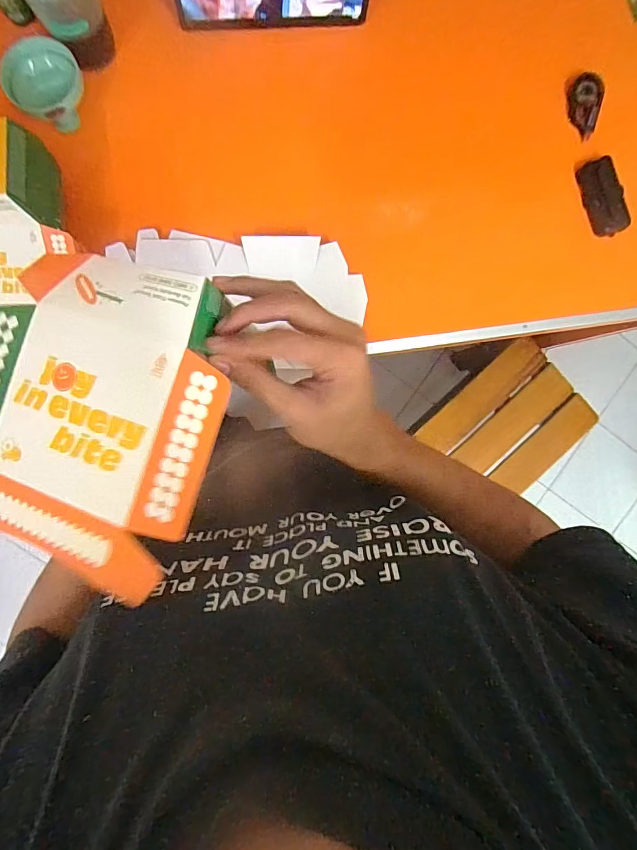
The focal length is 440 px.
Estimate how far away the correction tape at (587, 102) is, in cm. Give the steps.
Edges: (597, 75), (581, 139)
True size ≈ 9.7 cm
Apparent size = sqrt((597 - 581)^2 + (139 - 75)^2) = 66 px
Distance = focal length * true size / apparent size = 440 * 9.7 / 66 = 64.7 cm
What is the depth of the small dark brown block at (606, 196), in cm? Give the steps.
Edges: (590, 159), (613, 236)
True size ≈ 11.6 cm
Apparent size = sqrt((613 - 590)^2 + (236 - 159)^2) = 80 px
Distance = focal length * true size / apparent size = 440 * 11.6 / 80 = 63.8 cm
